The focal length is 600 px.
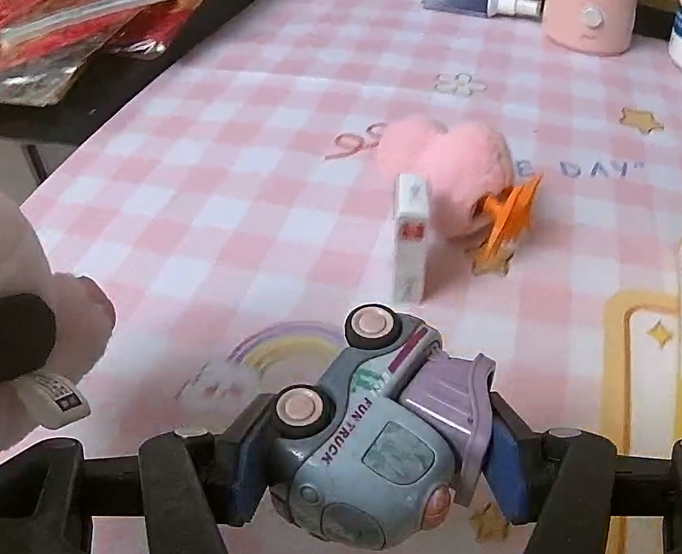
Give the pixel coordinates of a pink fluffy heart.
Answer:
(444, 153)

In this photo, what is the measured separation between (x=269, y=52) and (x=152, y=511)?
19.09 inches

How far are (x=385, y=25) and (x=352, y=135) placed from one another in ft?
0.64

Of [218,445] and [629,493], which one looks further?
[218,445]

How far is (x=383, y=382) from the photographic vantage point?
0.13 meters

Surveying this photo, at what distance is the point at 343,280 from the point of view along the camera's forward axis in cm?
30.8

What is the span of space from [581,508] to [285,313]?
231 millimetres

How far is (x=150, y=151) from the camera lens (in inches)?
15.82

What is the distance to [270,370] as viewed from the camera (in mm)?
272

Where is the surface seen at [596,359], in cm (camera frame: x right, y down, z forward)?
(11.9, 3.9, 26.5)

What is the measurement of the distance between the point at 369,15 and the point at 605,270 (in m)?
0.37

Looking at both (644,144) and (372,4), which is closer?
(644,144)

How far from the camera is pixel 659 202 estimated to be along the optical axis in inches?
13.47

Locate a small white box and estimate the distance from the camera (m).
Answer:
(411, 239), 0.266 m

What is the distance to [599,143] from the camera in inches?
15.20

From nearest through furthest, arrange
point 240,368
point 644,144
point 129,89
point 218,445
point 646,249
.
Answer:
point 218,445 < point 240,368 < point 646,249 < point 644,144 < point 129,89

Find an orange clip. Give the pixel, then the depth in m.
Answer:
[505,219], 0.288 m

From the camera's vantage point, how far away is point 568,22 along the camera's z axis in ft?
1.57

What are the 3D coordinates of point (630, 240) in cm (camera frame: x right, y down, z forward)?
(16.6, -2.1, 32.0)

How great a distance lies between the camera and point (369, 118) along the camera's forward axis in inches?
16.33
